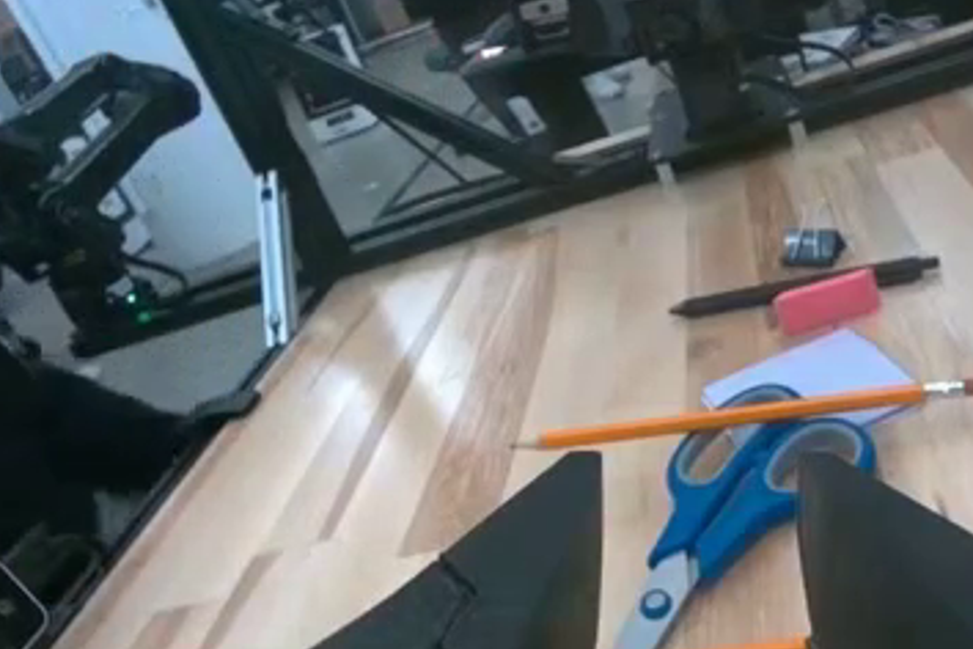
Query: To keep the pencil @ (908,394) from colliding with the scissors @ (732,490), which sideways direction in the image should it not be moved, right or left?
Result: left
Query: In image pixel coordinates, with x growing rightward, does the pencil @ (908,394) have a smaller x value than the scissors @ (732,490)?
Result: no
